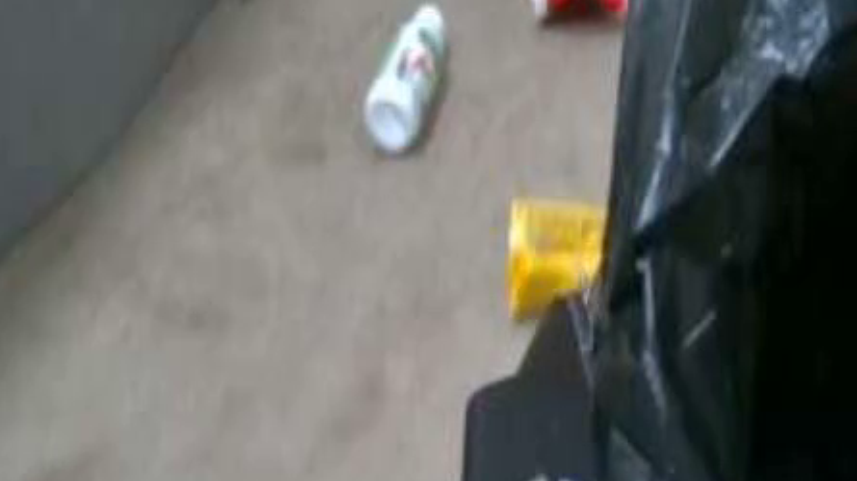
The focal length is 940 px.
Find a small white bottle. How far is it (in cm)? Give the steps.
Location: (395, 112)
Endpoints: (381, 151), (433, 4)
Size in the image = √((433 - 381)² + (151 - 4)²) = 156 px
Real size ≈ 13.5 cm
Distance from the camera = focal length · real size / size in the image = 940 · 13.5 / 156 = 81.3 cm
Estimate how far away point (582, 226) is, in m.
0.679
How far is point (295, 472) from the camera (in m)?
0.602
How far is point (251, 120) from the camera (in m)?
0.847
